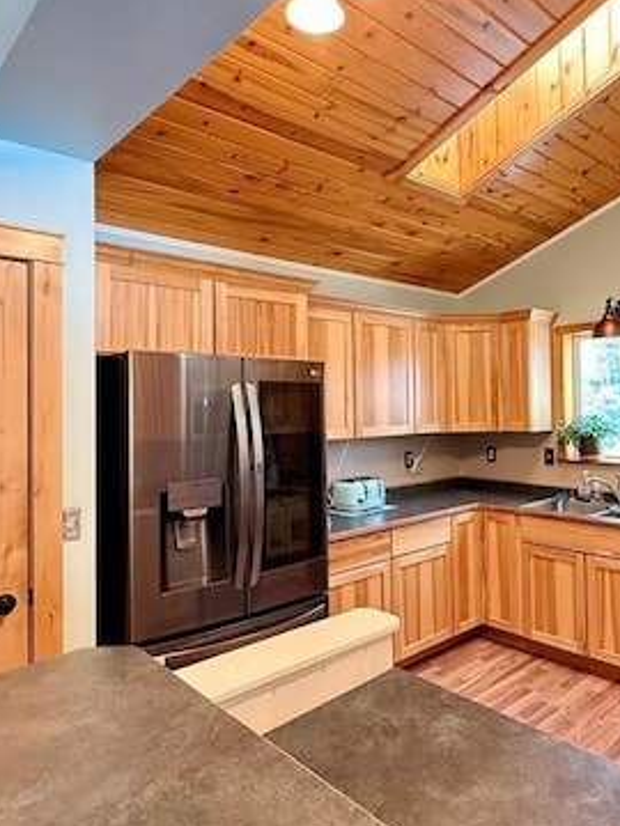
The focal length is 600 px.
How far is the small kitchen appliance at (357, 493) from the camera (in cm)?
361.9
